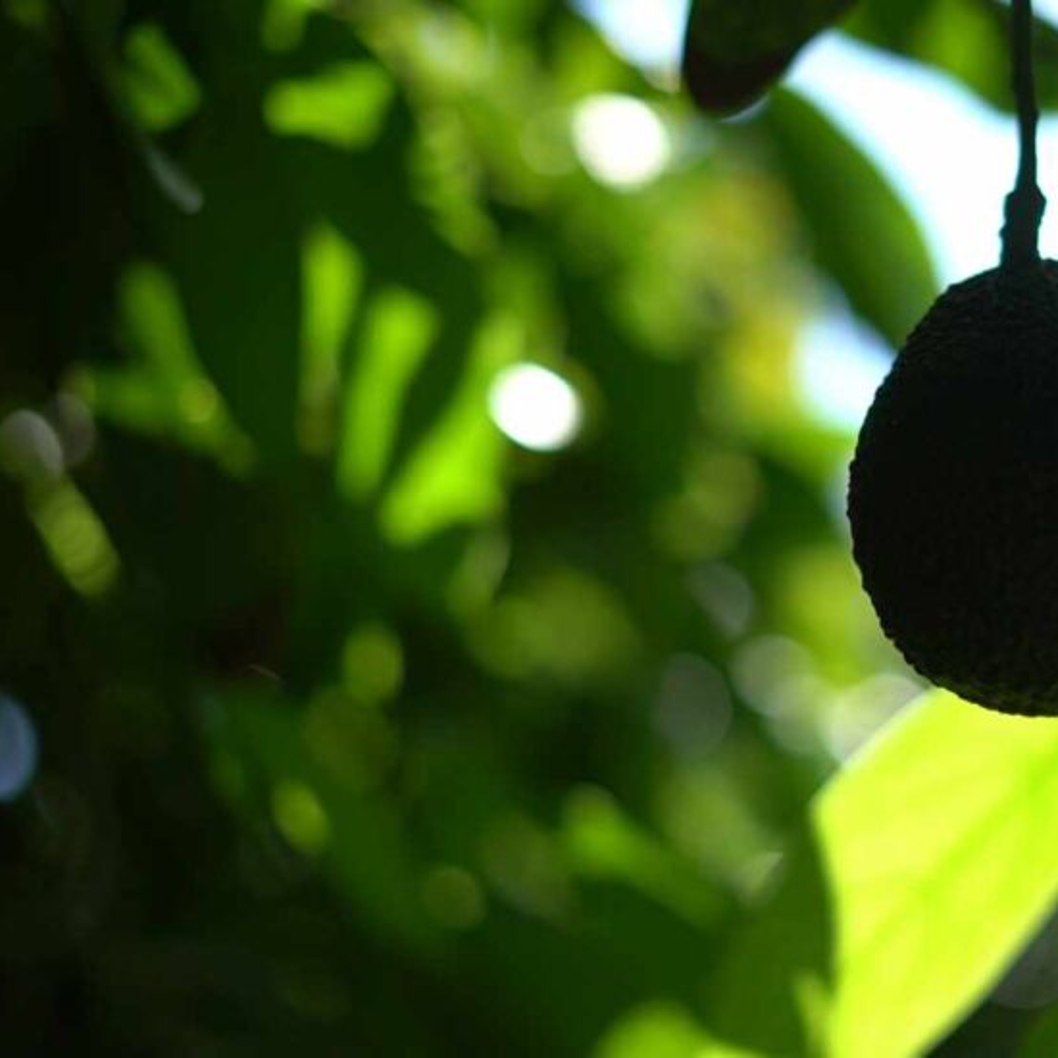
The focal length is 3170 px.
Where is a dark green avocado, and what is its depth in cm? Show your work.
Pixel: (1030, 493)
Edges: (1026, 266), (1033, 712)
Size in pixels = √((1033 − 1026)² + (712 − 266)²) = 446 px
Physical size ≈ 9.5 cm
Depth = focal length × physical size / size in pixels = 3170 × 9.5 / 446 = 67.5 cm
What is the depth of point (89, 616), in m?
1.029
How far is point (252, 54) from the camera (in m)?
0.868
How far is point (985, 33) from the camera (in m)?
0.988
